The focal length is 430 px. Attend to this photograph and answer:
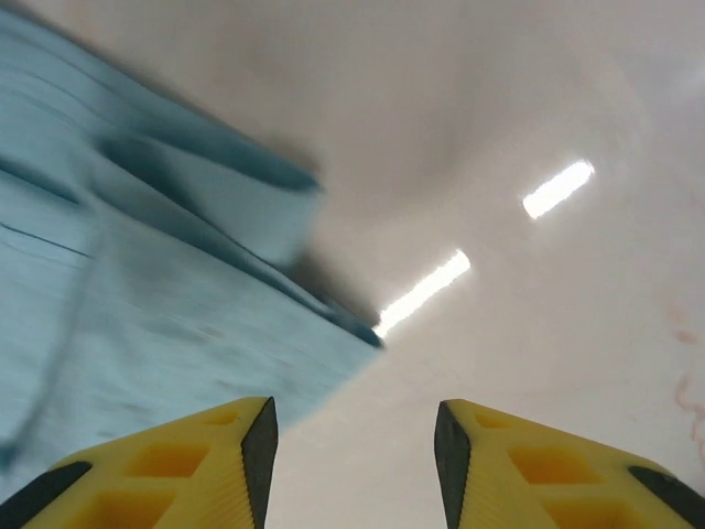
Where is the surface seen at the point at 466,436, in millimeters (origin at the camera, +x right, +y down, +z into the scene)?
(20, 29, 73)

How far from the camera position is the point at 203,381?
15.6cm

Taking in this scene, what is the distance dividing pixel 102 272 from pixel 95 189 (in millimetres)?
28

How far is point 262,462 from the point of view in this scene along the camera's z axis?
0.274 ft

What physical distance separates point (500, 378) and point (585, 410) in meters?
0.038

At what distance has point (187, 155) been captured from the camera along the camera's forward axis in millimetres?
117

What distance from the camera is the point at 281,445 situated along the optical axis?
0.566 feet

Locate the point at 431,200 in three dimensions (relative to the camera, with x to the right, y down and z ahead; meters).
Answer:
(0.023, -0.018, 0.122)

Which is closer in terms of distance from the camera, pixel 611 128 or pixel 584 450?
pixel 584 450

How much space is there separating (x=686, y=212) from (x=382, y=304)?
9.1 centimetres

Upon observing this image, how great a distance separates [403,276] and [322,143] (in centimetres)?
4.7

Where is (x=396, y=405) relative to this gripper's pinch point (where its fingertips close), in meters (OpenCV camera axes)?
(0.016, 0.018, 0.066)

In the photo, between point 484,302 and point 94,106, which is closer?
point 94,106

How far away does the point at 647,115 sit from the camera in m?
0.110

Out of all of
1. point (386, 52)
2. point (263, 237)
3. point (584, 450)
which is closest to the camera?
point (584, 450)

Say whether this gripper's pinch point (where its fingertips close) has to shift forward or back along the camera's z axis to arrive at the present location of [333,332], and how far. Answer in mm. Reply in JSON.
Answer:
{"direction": "forward", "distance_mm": 50}

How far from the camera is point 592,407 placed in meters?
0.159

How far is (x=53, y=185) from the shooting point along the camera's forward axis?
0.402ft

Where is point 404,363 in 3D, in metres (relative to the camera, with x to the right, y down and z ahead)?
(0.019, 0.034, 0.151)

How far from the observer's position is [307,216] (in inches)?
4.92

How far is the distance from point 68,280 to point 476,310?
0.430ft

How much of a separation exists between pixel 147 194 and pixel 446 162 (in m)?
0.084

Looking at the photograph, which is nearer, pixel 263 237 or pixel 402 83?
pixel 402 83

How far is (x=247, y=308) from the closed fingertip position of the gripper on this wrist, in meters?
0.061

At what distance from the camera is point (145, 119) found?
0.113 metres

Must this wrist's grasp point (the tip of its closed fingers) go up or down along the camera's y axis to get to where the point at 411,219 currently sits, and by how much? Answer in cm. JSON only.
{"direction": "up", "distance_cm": 4.7}

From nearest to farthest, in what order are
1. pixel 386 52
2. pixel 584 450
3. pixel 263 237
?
1. pixel 584 450
2. pixel 386 52
3. pixel 263 237
